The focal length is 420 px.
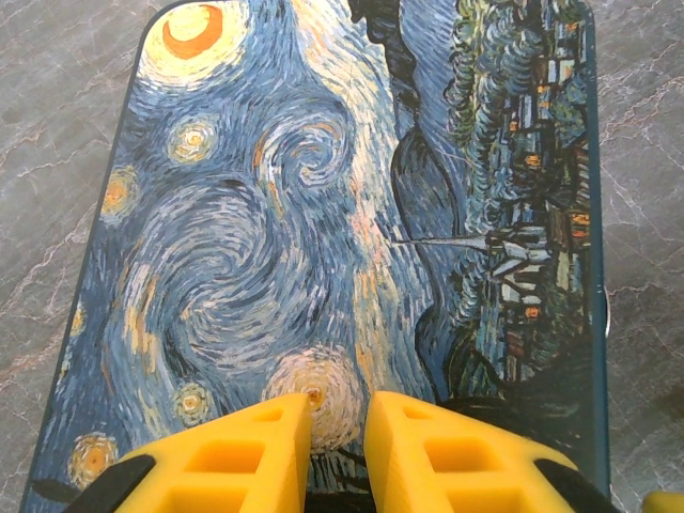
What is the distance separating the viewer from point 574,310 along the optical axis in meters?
0.089

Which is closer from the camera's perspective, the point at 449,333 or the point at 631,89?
the point at 449,333

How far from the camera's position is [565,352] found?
0.087 metres

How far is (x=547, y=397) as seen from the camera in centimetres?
8.5

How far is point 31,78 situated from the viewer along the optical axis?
208 millimetres

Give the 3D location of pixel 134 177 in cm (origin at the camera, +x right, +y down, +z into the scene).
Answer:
(-6.0, -2.3, 12.3)

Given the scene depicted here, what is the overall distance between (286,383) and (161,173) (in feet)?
0.232

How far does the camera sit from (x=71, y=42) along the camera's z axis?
208mm

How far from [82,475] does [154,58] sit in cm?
12.4

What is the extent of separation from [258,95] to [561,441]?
0.114 m

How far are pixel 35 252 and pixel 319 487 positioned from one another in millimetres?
170

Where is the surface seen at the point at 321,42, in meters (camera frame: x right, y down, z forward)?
(-0.005, -0.063, 0.122)

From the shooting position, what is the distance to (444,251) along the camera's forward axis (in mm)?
98

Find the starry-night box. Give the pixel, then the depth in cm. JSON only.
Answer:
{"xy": [321, 214], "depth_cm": 10.8}

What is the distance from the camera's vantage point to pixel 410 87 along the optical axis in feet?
0.368

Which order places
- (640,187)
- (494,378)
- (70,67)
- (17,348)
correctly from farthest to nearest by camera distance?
(70,67)
(17,348)
(640,187)
(494,378)

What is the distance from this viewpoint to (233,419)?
7.7cm

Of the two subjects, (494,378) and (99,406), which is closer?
(494,378)
